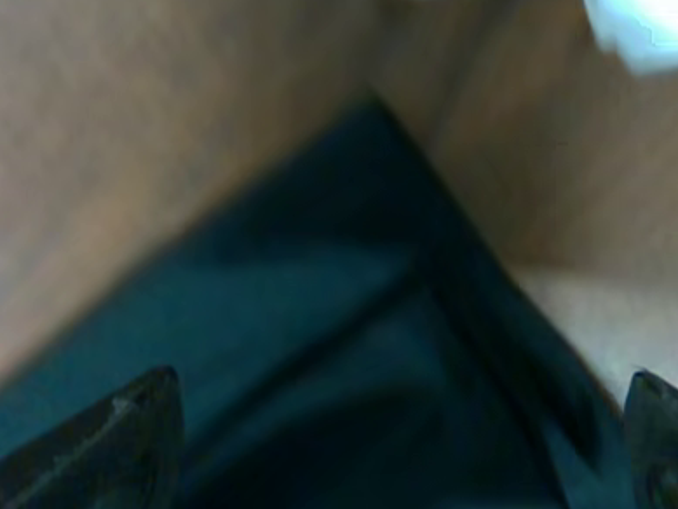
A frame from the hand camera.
Prompt: Is the gripper's aim off the dark fabric seen at (394, 403) by no more than 2 centimeters? Reply YES or NO.
Response: NO

Prompt: How much distance separates the camera from the dark fabric seen at (394, 403)? Roughly is fine.
Response: about 15 centimeters

